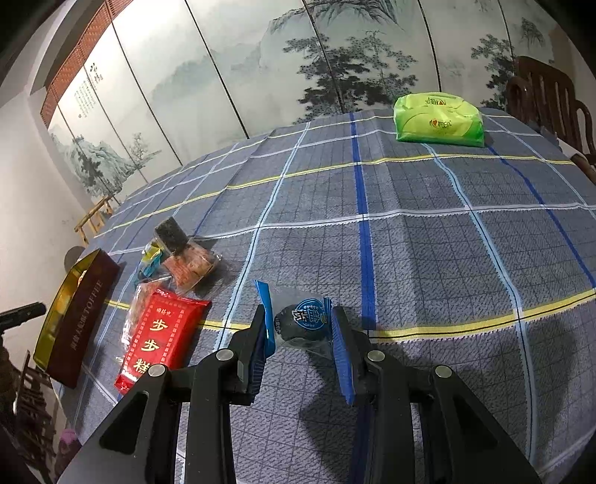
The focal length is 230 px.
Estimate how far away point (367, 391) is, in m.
0.062
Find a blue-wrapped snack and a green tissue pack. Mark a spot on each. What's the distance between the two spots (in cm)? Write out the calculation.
Blue-wrapped snack: pixel (297, 316), depth ~ 10.6 cm
Green tissue pack: pixel (425, 116), depth ~ 24.0 cm
Gap across the image ~ 27.9 cm
Depth gap = 24.0 - 10.6 = 13.4 cm
Distance = sqrt(gap across the image**2 + depth gap**2) = sqrt(27.9**2 + 13.4**2) = 31.0 cm
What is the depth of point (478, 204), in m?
0.164
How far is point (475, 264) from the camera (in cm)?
12.9
